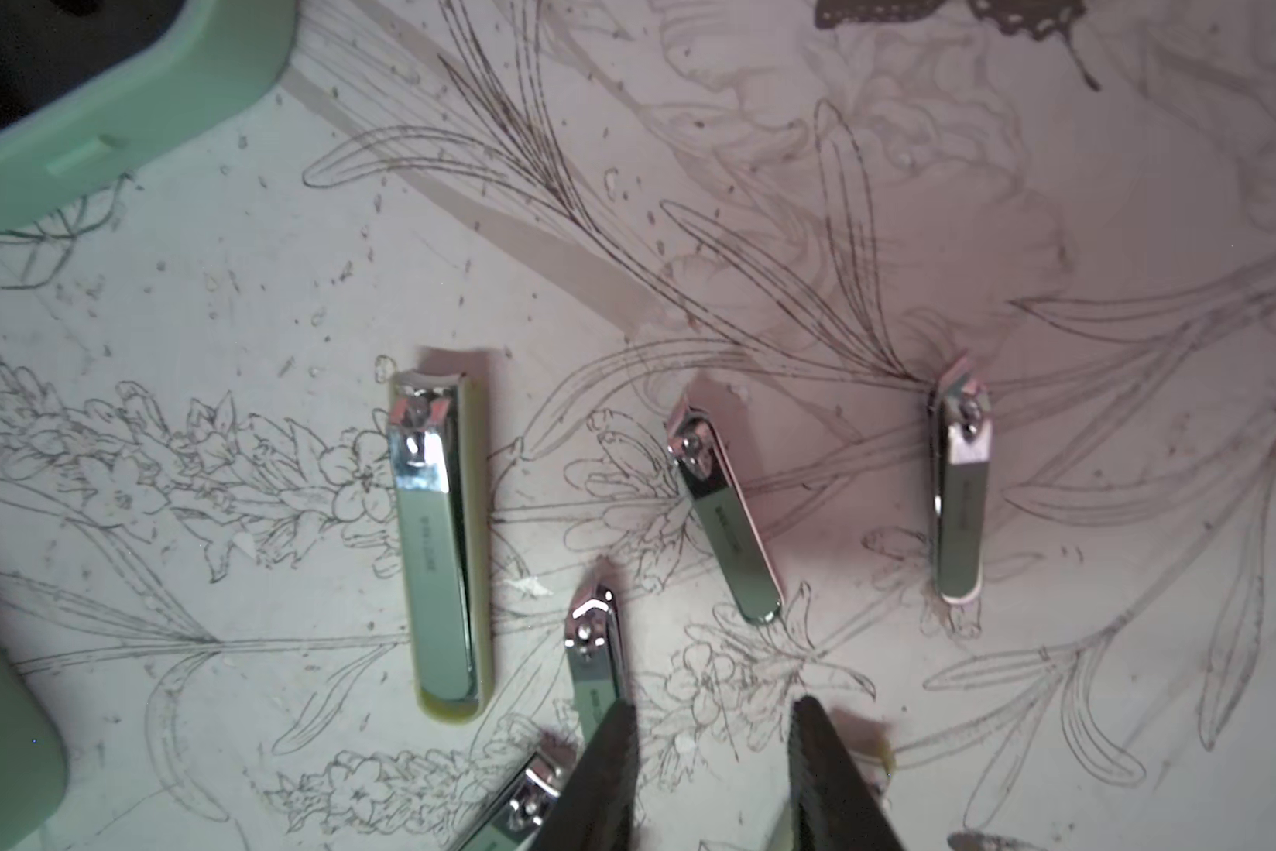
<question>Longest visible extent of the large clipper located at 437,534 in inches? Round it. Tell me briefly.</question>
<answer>I'd guess 3 inches.</answer>
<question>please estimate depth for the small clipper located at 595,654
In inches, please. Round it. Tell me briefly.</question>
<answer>It's about 5 inches away.</answer>
